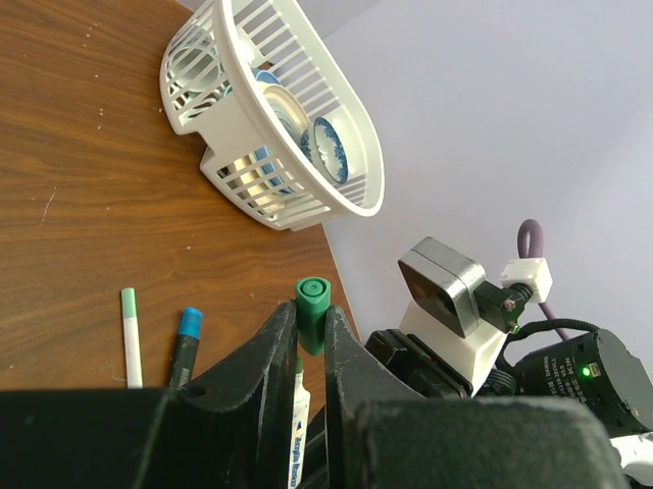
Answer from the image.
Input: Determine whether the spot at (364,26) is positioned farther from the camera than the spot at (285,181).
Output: Yes
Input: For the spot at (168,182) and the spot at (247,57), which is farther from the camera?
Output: The spot at (247,57)
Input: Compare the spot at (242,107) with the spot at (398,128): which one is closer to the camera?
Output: The spot at (242,107)
